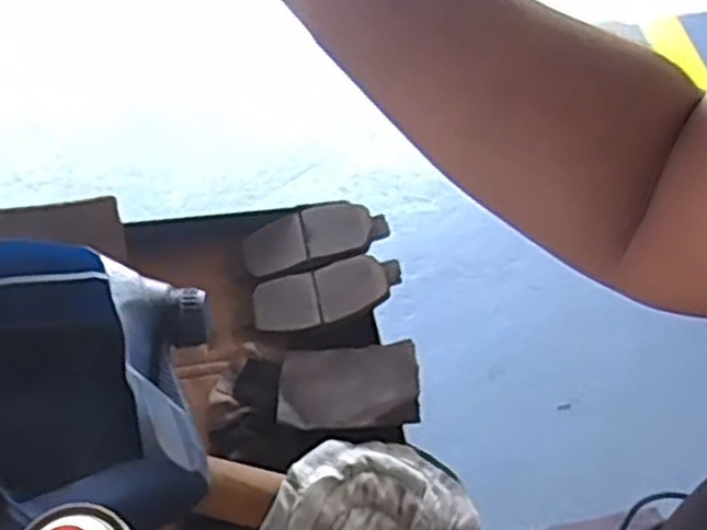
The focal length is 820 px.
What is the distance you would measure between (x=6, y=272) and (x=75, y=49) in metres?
1.39

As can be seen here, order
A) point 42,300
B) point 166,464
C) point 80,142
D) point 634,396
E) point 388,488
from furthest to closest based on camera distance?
1. point 80,142
2. point 634,396
3. point 42,300
4. point 388,488
5. point 166,464

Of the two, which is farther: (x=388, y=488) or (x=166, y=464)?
(x=388, y=488)

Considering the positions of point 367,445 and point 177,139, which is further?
point 177,139

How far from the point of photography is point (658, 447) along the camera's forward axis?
61.40 inches

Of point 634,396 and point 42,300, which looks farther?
point 634,396

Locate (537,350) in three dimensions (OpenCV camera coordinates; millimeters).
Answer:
(356, 169, 1605)

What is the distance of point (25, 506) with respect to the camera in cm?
48.7

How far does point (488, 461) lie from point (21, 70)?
1.36 m

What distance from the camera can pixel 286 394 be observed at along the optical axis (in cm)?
65.3

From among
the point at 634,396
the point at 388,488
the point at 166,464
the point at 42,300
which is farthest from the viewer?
the point at 634,396

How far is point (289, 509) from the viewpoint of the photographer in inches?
22.90

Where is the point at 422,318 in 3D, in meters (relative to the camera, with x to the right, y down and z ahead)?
(0.136, 0.108, 1.644)

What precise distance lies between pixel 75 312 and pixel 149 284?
10.4cm

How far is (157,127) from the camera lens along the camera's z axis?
5.793 ft

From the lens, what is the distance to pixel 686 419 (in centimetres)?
155.1

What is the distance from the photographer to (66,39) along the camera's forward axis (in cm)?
185.8

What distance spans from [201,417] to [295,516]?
0.12 metres

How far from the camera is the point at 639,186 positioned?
1.204 feet

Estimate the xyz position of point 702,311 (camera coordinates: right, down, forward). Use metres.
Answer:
(0.161, 0.022, 0.385)

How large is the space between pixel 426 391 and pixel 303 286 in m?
0.94

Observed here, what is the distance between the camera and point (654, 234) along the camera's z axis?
0.37m

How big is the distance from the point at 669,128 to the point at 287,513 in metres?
0.37
